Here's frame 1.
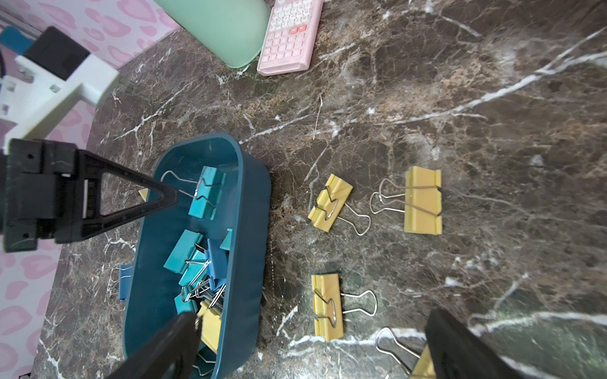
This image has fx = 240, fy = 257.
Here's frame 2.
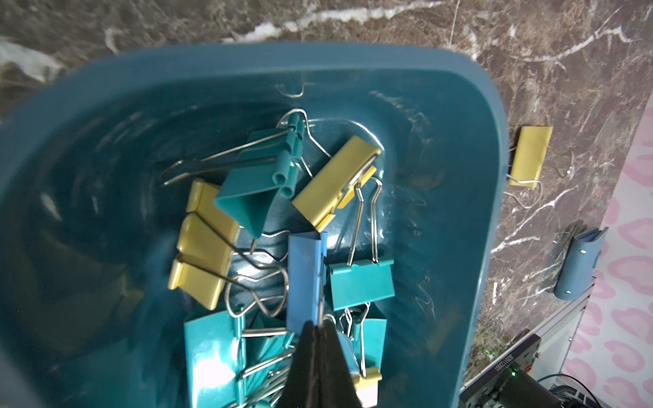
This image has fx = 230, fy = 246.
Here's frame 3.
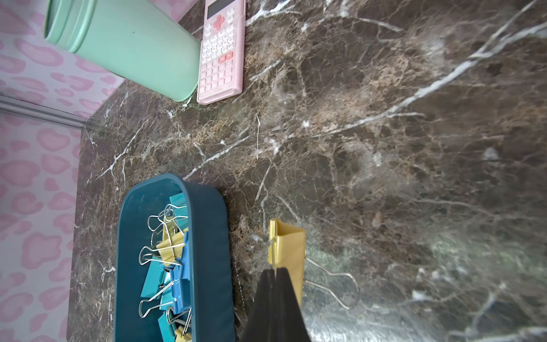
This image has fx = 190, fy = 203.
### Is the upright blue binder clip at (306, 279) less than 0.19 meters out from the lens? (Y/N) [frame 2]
Y

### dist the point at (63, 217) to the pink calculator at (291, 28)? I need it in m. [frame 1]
0.299 meters

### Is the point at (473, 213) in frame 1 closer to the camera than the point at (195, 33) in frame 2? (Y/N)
N

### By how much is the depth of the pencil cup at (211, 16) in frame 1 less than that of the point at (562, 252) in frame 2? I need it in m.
0.047 meters

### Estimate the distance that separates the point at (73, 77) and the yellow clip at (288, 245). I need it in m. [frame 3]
0.715 meters

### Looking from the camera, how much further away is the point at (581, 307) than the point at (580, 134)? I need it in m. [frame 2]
0.236 meters

